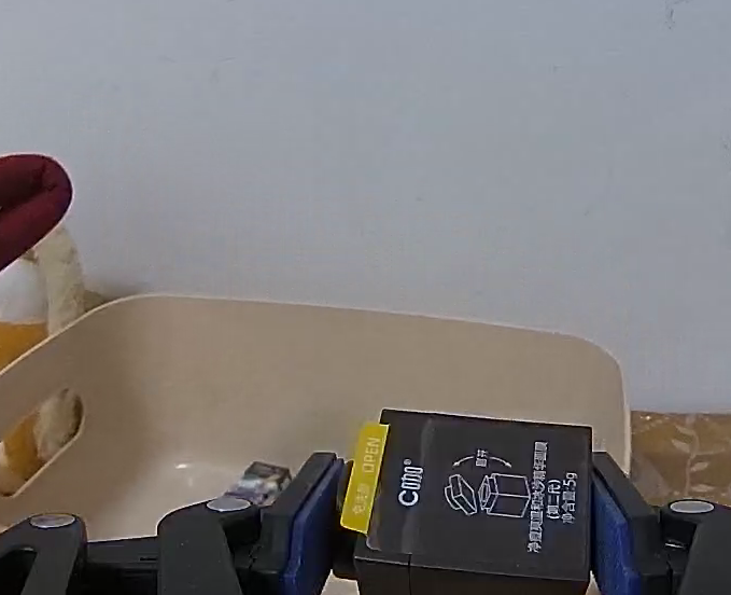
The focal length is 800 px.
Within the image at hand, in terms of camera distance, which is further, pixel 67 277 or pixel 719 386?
pixel 719 386

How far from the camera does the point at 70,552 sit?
8.5 cm

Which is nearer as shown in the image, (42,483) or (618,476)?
(618,476)

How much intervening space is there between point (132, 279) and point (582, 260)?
326mm

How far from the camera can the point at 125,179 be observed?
554 mm

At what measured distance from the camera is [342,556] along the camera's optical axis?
0.13m

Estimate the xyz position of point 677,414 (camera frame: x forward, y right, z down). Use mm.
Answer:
(519, 213, 82)

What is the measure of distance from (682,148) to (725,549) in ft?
1.37

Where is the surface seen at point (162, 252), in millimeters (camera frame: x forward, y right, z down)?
(571, -148, -32)

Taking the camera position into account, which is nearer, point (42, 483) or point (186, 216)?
point (42, 483)

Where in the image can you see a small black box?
(475, 528)

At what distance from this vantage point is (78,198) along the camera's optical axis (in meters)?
0.57

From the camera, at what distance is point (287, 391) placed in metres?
0.46

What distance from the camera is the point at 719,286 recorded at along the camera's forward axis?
18.93 inches

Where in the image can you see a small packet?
(259, 485)

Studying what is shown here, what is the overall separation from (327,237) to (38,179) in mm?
279

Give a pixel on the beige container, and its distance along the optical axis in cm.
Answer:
(502,356), 40.1 cm

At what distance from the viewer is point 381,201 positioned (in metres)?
0.52

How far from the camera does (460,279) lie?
52.4 centimetres
